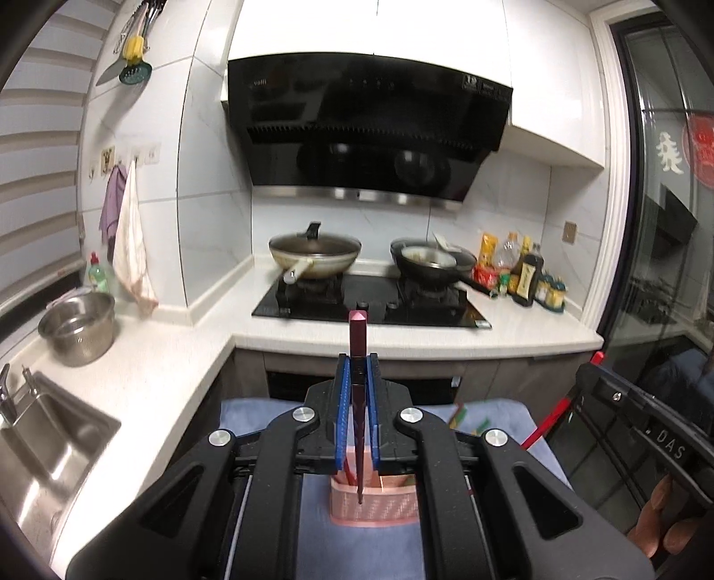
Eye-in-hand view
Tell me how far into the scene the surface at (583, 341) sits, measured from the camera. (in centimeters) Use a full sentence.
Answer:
The surface at (583, 341) has a depth from the camera of 74.5 cm.
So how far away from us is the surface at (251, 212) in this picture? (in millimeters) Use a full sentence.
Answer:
From the viewpoint of this photo, the surface at (251, 212) is 1133 mm away.
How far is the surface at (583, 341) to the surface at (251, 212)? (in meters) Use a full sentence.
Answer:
In the real scene, the surface at (583, 341) and the surface at (251, 212) are separated by 1.463 m, point to point.
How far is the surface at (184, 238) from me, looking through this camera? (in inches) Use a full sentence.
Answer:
Seen from the camera, the surface at (184, 238) lies at a depth of 24.3 in.
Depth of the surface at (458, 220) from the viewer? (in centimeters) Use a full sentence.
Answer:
Measured from the camera, the surface at (458, 220) is 117.5 cm away.
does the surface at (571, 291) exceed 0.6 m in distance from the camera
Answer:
yes
